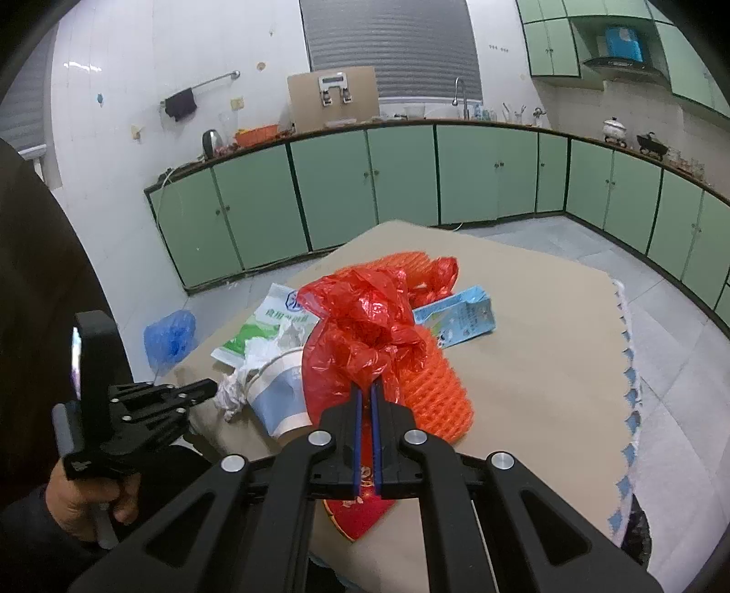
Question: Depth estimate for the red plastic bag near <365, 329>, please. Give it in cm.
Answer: The red plastic bag near <365, 329> sits about 14.0 cm away.

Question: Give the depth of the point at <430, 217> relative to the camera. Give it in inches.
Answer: It's about 69.7 in away.

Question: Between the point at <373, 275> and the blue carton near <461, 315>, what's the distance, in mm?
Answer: 202 mm or so.

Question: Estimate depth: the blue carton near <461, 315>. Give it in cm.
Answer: The camera is 32.3 cm from the blue carton near <461, 315>.

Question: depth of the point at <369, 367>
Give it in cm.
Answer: I'd estimate 12.3 cm.

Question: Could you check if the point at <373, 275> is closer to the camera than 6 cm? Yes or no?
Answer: no

